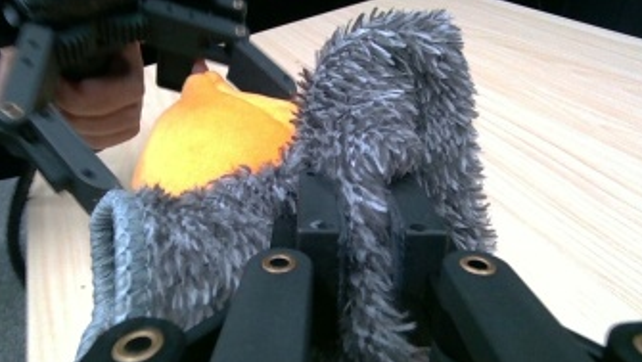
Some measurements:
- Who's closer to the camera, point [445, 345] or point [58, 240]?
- Point [445, 345].
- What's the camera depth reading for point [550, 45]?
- 45 centimeters.
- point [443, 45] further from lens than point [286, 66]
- Nope.
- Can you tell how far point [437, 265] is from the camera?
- 8 centimeters.
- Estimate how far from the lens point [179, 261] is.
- 9 centimeters.
